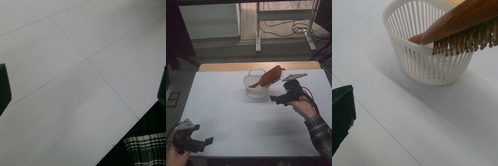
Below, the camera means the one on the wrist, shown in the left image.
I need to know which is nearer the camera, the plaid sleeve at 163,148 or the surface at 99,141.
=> surface at 99,141
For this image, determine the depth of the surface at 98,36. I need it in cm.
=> 24.2
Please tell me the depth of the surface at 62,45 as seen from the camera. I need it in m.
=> 0.217
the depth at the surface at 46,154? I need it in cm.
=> 15.3
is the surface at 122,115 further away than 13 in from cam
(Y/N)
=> N.
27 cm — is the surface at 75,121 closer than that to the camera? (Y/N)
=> Y.
